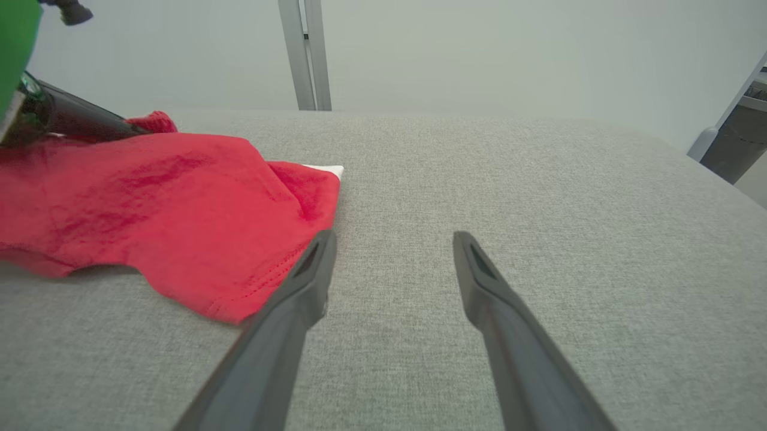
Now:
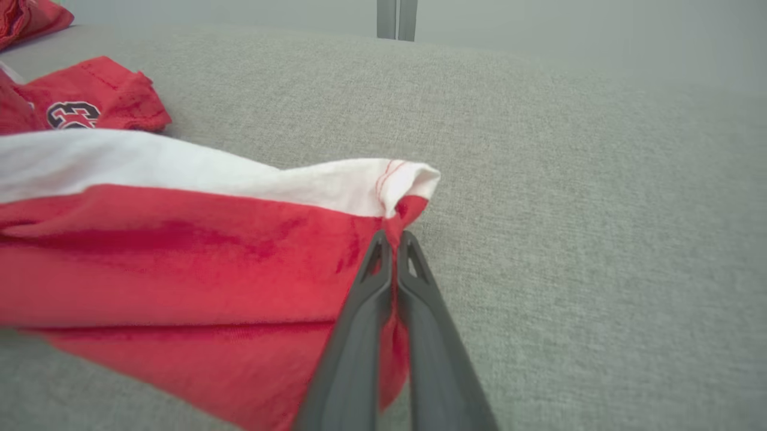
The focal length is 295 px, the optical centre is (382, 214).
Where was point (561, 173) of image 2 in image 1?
[410, 206]
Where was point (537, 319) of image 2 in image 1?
[379, 315]
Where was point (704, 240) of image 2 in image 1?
[510, 239]
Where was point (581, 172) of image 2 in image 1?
[426, 203]
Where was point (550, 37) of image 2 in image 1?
[443, 91]
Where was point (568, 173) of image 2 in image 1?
[416, 206]
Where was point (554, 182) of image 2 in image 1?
[404, 214]
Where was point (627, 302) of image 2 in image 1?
[445, 292]
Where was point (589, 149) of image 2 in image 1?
[435, 185]
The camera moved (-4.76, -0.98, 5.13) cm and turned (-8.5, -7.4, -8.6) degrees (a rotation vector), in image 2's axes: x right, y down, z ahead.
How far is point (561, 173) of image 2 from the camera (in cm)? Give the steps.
Match in image 1: (410, 206)
Lens distortion: small
Without the rotation = (410, 206) rotated by (8.5, 7.4, 8.6) degrees = (454, 169)
Disparity in x = 454 - 561 = -107 px
Pixels from centre = 454 - 382 = 72 px
Depth = (focal length * move right - pixels from centre * move ahead) / disparity = (295 * (-4.76) - 72 * 5.13) / (-107) = (-1404.2 - 369.36) / (-107) = -1773.56 / (-107) = 16.6 cm
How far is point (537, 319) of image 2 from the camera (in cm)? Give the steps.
Match in image 1: (379, 315)
Lens distortion: small
Without the rotation = (379, 315) rotated by (8.5, 7.4, 8.6) degrees = (405, 270)
Disparity in x = 405 - 537 = -132 px
Pixels from centre = 405 - 382 = 23 px
Depth = (focal length * move right - pixels from centre * move ahead) / disparity = (295 * (-4.76) - 23 * 5.13) / (-132) = (-1404.2 - 117.99) / (-132) = -1522.19 / (-132) = 11.5 cm
